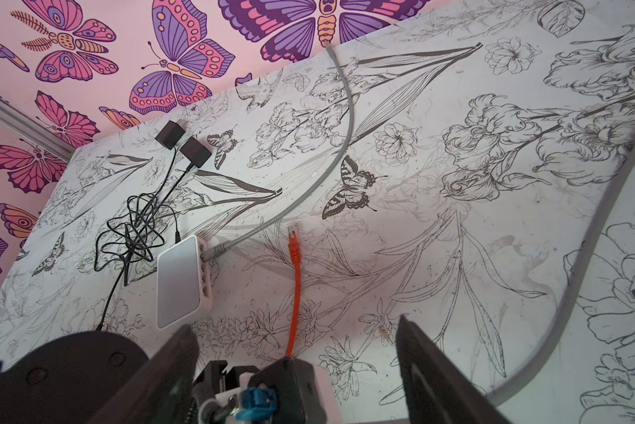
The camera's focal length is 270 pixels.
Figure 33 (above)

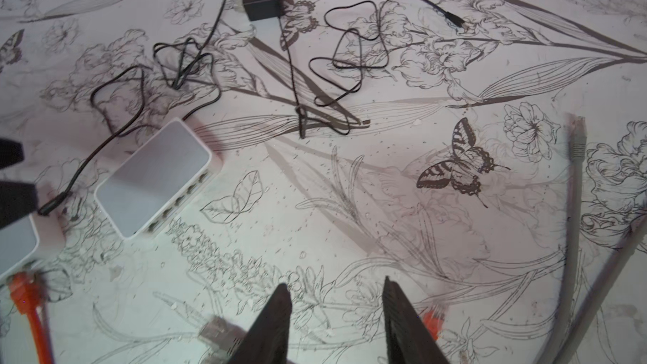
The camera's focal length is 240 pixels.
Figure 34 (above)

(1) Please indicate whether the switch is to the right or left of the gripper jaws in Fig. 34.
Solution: left
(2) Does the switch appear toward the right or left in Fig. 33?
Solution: left
